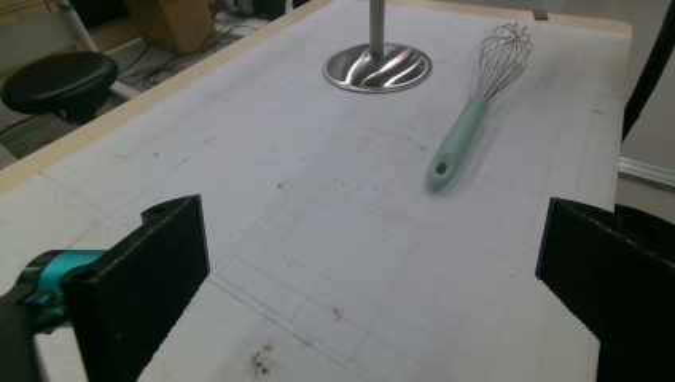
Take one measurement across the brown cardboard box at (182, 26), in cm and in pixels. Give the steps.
Actual size ≈ 48.7 cm
Edges: (137, 26), (214, 26)
Apparent size = 214 − 137 = 77 px
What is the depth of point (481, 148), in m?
0.342
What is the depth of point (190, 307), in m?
0.242
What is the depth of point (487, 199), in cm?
29.3
